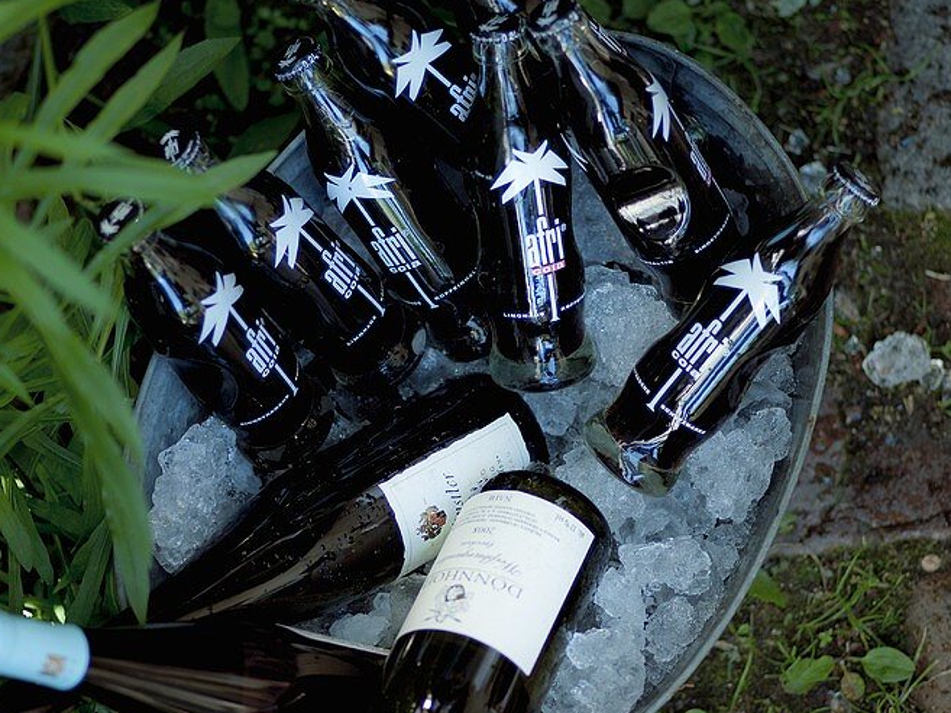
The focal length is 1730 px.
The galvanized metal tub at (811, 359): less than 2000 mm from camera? Yes
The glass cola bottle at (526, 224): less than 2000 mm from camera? Yes
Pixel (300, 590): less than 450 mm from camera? No
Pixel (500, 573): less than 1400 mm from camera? Yes
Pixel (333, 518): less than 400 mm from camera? No
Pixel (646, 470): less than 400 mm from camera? No
